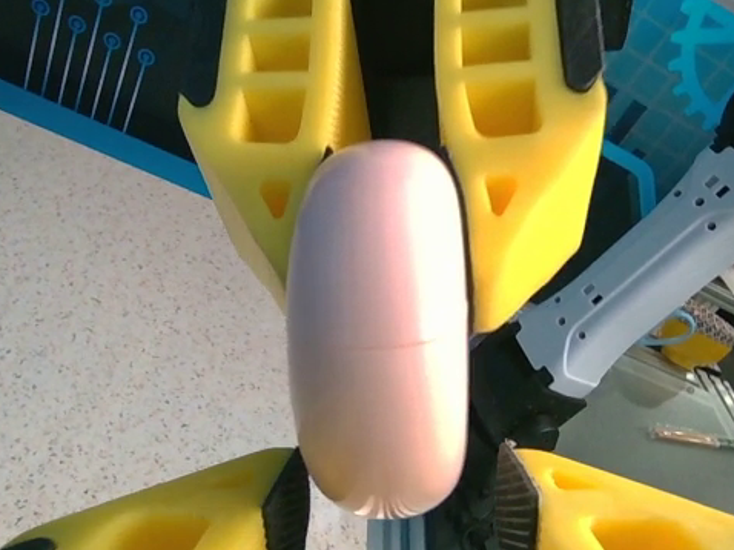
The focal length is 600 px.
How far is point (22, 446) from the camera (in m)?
0.37
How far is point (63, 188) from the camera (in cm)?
55.9
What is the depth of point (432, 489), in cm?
6.8
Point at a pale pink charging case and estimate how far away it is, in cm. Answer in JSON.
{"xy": [375, 291], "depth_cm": 6.0}
